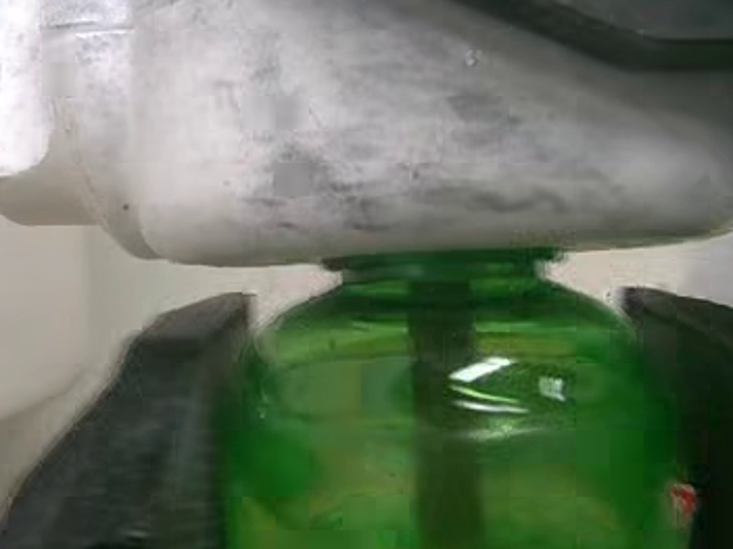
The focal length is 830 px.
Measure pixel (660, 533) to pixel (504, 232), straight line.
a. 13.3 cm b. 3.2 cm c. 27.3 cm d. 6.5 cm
b.
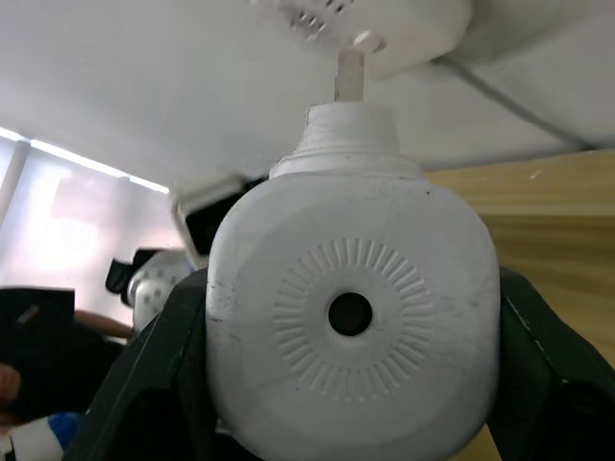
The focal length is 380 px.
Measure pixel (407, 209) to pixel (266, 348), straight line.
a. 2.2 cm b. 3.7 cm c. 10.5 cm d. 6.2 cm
b.
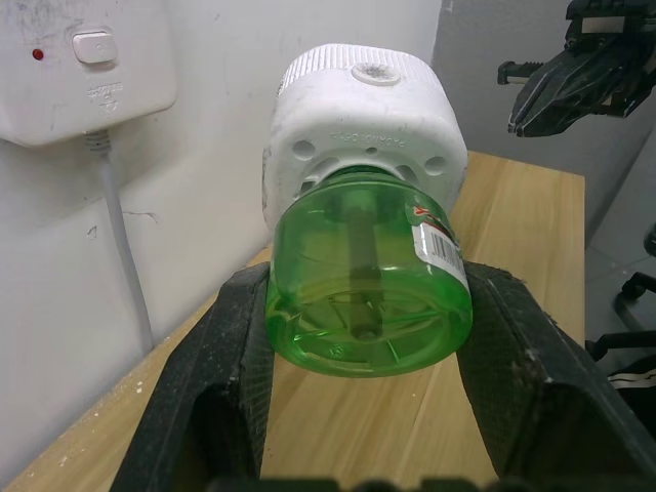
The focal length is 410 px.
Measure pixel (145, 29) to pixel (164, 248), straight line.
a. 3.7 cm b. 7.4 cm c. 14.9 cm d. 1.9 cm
c.
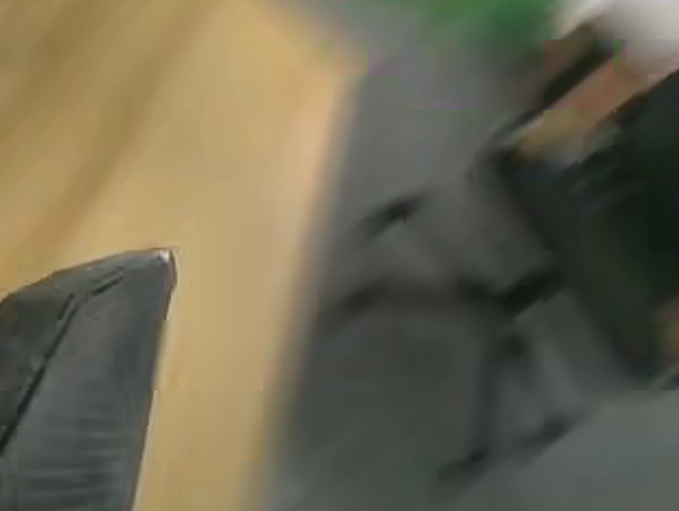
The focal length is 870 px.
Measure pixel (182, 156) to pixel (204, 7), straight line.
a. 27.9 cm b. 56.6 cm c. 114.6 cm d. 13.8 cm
d.
